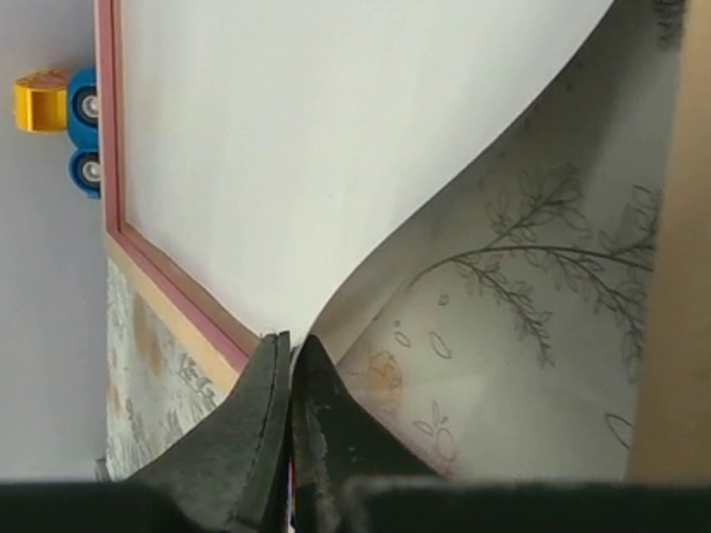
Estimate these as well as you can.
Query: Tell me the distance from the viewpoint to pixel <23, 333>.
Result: Approx. 635mm.
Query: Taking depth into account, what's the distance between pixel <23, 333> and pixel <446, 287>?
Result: Approx. 561mm.
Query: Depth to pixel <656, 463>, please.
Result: Approx. 98mm.
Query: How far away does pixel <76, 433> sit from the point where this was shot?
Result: Approx. 709mm.
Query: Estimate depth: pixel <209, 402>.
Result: Approx. 351mm.
